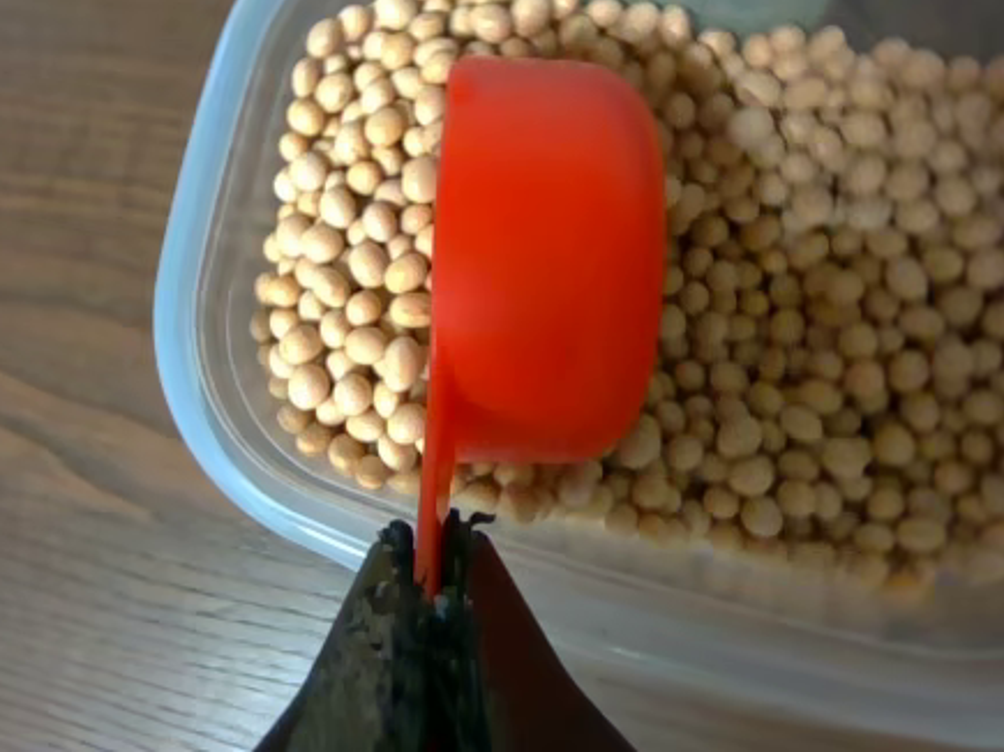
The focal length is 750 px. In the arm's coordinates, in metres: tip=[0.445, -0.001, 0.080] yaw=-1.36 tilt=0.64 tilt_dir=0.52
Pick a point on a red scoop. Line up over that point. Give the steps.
Red scoop: pixel (545, 268)
Going straight down, the gripper lands at: (495, 538)
Gap right in the picture ≈ 0.018 m
Gap up in the picture ≈ 0.043 m
Picture right, in the arm's axes = (cos(yaw), sin(yaw)) = (cos(-1.36), sin(-1.36)) = (0.209, -0.978)
Picture up, in the arm's axes = (-sin(yaw), cos(yaw)) = (0.978, 0.209)
Move = gap right × picture right + gap up × picture up = 0.018 × (0.209, -0.978) + 0.043 × (0.978, 0.209) = (0.046, -0.009) m
New position = tip + move = (0.445, -0.001) + (0.046, -0.009) = (0.491, -0.010) m
Length of the move = √(0.046² + (-0.009)²) = 0.047 m
Lined up to begin with (within 0.02 m)? 0.047 ≥ 0.02, so no
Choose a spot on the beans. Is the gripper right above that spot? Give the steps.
Beans: pixel (836, 268)
Going straight down, the gripper lands at: (495, 538)
Gap right in the picture ≈ 0.065 m
Gap up in the picture ≈ 0.051 m
Picture right, in the arm's axes = (cos(yaw), sin(yaw)) = (cos(-1.36), sin(-1.36)) = (0.209, -0.978)
Picture up, in the arm's axes = (-sin(yaw), cos(yaw)) = (0.978, 0.209)
Move = gap right × picture right + gap up × picture up = 0.065 × (0.209, -0.978) + 0.051 × (0.978, 0.209) = (0.063, -0.053) m
New position = tip + move = (0.445, -0.001) + (0.063, -0.053) = (0.508, -0.054) m
Length of the move = √(0.063² + (-0.053)²) = 0.082 m
Lined up (within 0.02 m)? 0.082 ≥ 0.02, so no
